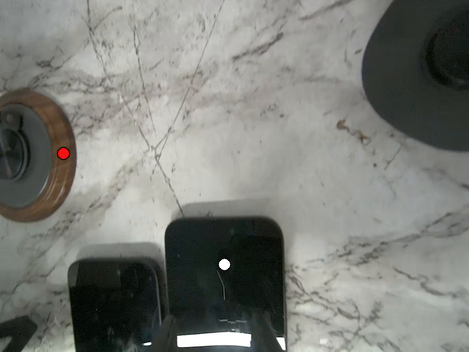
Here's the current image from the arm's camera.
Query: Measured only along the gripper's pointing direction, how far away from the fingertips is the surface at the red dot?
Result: 9.7 centimeters
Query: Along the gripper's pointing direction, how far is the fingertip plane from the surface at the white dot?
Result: 4.3 centimeters
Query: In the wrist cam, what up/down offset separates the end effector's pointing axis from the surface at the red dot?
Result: 4.0 centimeters up
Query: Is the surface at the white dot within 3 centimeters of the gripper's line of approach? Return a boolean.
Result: true
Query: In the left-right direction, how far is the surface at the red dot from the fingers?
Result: 10.0 centimeters left
